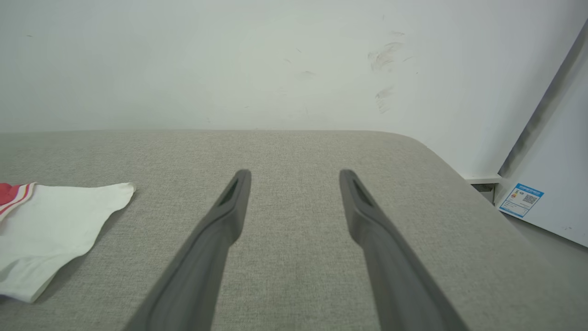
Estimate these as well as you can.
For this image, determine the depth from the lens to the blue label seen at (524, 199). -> 665 millimeters.
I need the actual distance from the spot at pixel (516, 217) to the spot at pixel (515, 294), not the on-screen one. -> 745 millimeters.
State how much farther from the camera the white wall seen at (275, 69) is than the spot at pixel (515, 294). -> 373 millimeters.
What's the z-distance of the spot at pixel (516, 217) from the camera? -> 694 millimeters.
